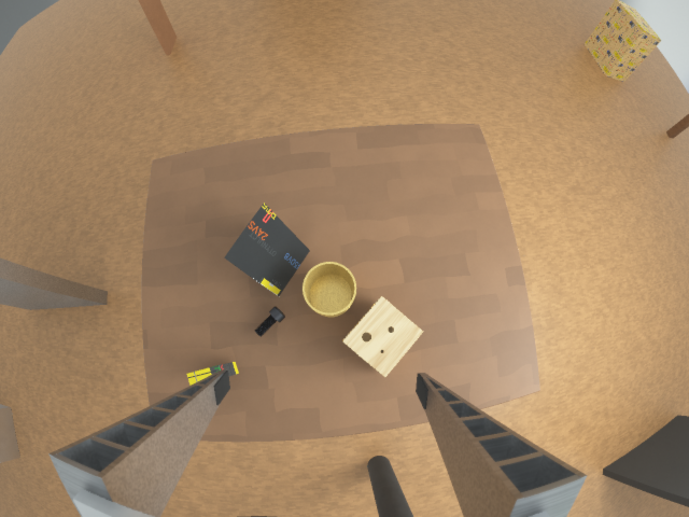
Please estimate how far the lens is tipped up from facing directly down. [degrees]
roughly 14°
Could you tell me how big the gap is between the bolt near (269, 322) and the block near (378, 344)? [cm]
roughly 10 centimeters
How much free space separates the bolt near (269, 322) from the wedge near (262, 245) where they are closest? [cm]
roughly 2 centimeters
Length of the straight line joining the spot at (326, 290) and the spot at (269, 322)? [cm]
roughly 10 centimeters
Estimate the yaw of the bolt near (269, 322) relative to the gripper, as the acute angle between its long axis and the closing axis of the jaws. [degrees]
roughly 46°
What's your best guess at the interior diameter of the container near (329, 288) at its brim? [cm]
roughly 7 centimeters
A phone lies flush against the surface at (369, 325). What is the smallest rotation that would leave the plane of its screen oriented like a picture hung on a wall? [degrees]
roughly 89°
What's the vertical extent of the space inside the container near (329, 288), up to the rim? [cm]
roughly 7 centimeters
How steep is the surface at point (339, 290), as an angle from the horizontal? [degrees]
roughly 0°
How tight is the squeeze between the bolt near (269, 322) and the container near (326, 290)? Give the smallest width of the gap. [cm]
roughly 4 centimeters
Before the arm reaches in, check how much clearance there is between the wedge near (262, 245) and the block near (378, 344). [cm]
roughly 12 centimeters
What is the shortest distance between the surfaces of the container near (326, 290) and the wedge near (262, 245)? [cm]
roughly 3 centimeters
